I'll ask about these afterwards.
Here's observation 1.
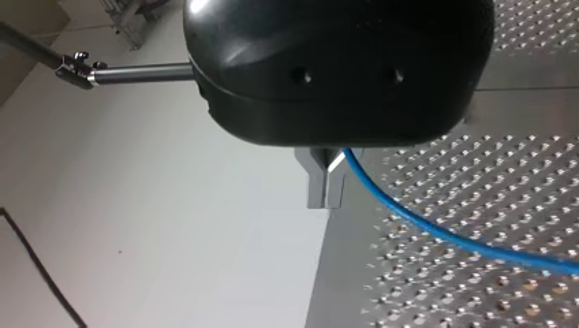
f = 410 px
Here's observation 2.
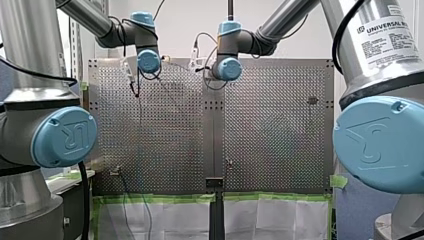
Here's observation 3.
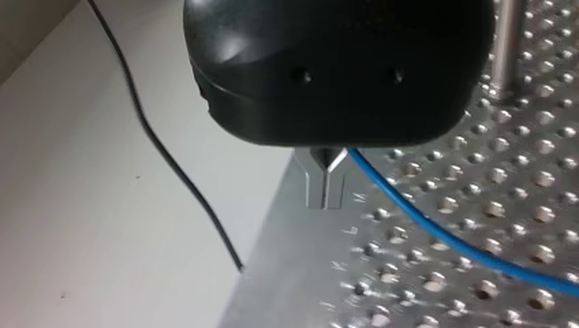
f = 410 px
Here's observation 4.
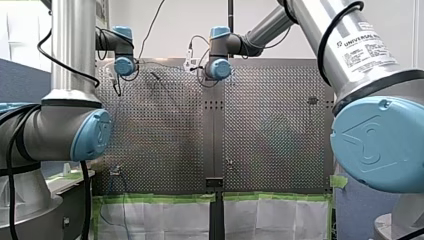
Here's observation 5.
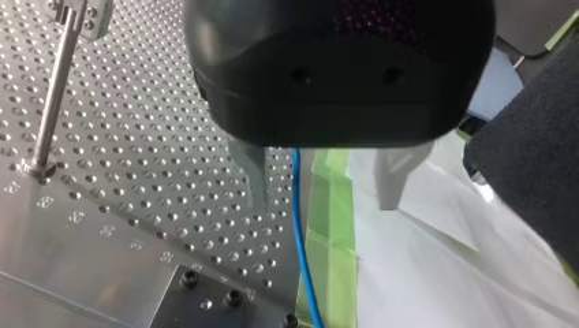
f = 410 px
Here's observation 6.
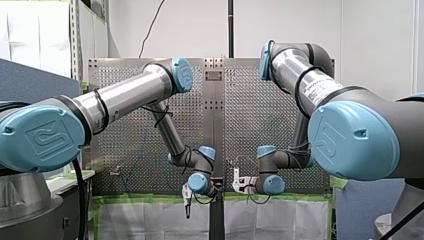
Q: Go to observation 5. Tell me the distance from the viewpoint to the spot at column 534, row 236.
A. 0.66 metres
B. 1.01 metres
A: A
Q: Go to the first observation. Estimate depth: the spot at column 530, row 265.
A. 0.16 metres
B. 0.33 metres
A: B
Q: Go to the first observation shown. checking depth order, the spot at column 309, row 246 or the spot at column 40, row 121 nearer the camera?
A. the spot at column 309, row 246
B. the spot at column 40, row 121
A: A
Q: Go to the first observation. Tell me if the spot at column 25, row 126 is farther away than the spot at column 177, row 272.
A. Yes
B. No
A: A
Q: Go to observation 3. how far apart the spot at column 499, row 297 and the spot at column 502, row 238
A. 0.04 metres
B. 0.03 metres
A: B
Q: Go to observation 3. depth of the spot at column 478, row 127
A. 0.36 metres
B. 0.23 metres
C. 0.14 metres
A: B
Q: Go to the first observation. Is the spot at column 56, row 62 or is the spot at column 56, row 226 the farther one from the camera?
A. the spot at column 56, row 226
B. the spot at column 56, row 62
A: A
